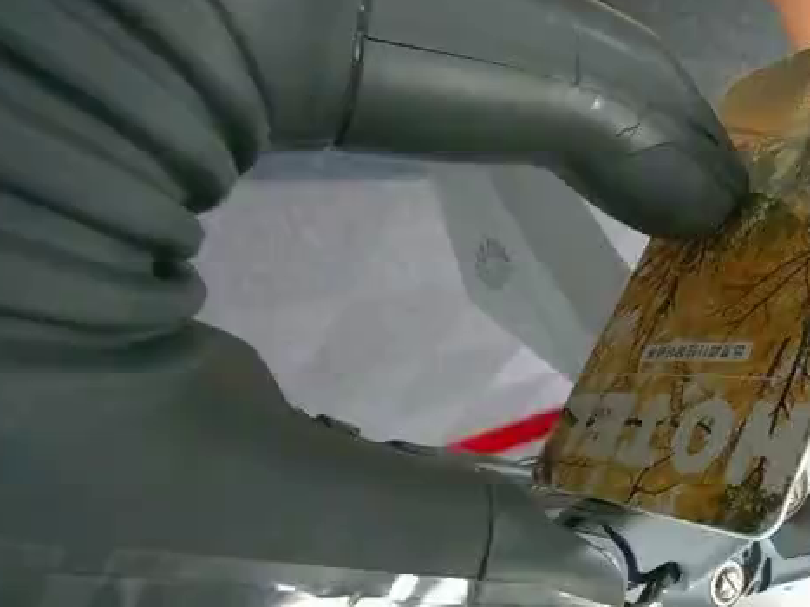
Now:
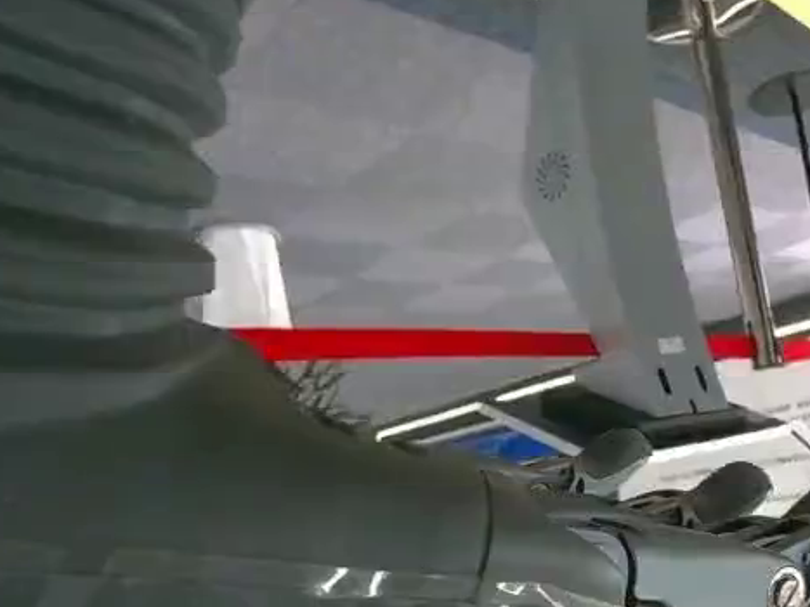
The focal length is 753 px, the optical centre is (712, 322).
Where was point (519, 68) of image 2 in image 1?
[423, 193]
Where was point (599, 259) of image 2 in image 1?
[569, 319]
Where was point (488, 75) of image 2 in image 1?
[394, 213]
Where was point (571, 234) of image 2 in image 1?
[533, 310]
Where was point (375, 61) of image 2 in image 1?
[281, 241]
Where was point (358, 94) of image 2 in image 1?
[277, 282]
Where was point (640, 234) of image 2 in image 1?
[599, 282]
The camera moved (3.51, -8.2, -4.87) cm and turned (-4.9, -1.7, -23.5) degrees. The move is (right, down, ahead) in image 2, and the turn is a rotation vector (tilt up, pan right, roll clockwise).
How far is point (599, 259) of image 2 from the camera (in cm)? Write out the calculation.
In image 1: (569, 319)
Lens distortion: small
With the camera's turn undone = (569, 319) rotated by (4.9, 1.7, 23.5) degrees = (617, 204)
Parallax in y = 204 - 259 = -55 px
Pixels from centre = 204 - 322 = -118 px
Depth = (focal length · move down - pixels from centre · move ahead) / parallax = (753 · (-8.2) - (-118) · (-4.87)) / (-55) = (-6174.6 - 574.66) / (-55) = -6749.26 / (-55) = 122.7 cm
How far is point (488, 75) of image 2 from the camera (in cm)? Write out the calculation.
In image 1: (394, 213)
Lens distortion: small
With the camera's turn undone = (394, 213) rotated by (4.9, 1.7, 23.5) degrees = (496, 34)
Parallax in y = 34 - 75 = -41 px
Pixels from centre = 34 - 322 = -288 px
Depth = (focal length · move down - pixels from centre · move ahead) / parallax = (753 · (-8.2) - (-288) · (-4.87)) / (-41) = (-6174.6 - 1402.56) / (-41) = -7577.16 / (-41) = 184.8 cm
